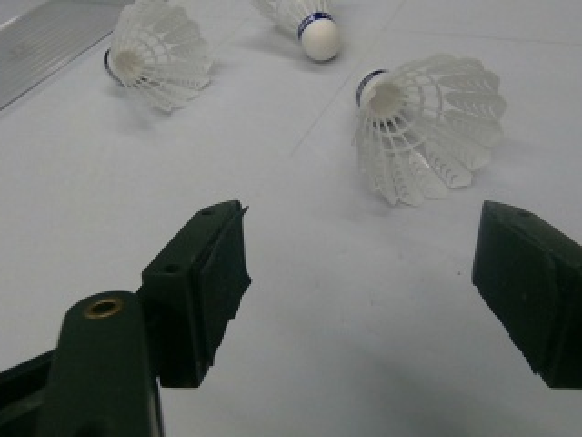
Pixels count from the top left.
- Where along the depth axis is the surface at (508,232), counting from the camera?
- 0.082m
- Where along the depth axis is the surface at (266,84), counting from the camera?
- 0.260m
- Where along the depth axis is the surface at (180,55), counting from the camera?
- 0.279m
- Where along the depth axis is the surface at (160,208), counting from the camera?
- 0.208m
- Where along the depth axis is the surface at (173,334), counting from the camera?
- 0.071m
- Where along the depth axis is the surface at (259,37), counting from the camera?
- 0.306m
